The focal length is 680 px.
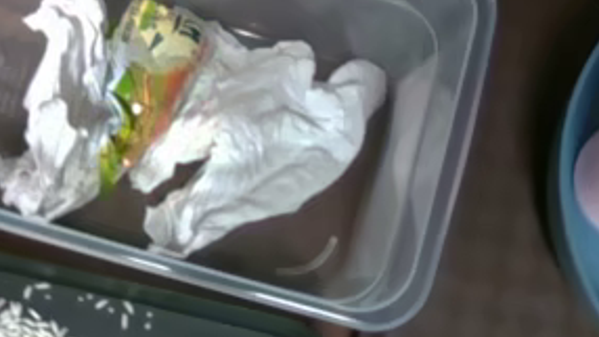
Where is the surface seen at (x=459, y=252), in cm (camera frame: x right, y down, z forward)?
(7.3, 3.9, 32.2)

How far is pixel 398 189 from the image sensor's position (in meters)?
0.27

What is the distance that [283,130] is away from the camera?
293 mm

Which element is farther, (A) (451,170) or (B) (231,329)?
(B) (231,329)

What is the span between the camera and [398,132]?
0.30 meters

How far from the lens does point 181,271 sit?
0.688 feet

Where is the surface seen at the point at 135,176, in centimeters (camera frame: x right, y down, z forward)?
(-7.3, 0.4, 29.6)

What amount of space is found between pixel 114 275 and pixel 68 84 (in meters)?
0.09

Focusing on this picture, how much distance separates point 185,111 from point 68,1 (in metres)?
0.07

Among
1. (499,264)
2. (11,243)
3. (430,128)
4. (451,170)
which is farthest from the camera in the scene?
(499,264)

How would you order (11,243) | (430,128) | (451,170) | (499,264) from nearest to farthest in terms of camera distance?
(451,170), (430,128), (11,243), (499,264)

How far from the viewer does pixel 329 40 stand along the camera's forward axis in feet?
1.06

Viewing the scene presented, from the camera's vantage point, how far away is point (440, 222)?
227 mm

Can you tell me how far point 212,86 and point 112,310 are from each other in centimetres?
10.9

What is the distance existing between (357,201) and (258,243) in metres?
0.05

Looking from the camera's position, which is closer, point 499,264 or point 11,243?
point 11,243

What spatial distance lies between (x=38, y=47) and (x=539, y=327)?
26.7cm

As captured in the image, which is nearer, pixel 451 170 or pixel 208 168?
pixel 451 170

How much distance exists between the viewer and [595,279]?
1.062ft

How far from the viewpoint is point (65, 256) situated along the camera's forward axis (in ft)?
0.97

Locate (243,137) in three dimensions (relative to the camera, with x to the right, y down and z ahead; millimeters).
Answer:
(-23, -12, 276)

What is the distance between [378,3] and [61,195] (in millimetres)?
149

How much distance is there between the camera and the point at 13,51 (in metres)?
0.31
